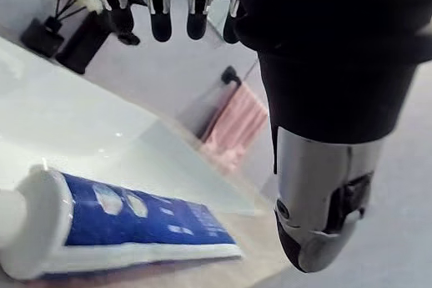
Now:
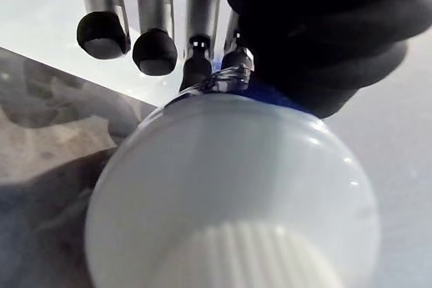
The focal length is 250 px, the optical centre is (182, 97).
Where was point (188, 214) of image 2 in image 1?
out of view
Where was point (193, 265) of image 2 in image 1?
out of view
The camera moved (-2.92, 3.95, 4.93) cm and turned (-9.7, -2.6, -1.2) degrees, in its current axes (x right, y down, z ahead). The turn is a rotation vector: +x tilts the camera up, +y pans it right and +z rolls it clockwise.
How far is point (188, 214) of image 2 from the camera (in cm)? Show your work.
Match in image 1: out of view, so can't triangulate
Depth by eye ≈ 4.8 cm
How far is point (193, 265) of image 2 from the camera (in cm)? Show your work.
Match in image 1: out of view, so can't triangulate
Depth by eye ≈ 4.5 cm
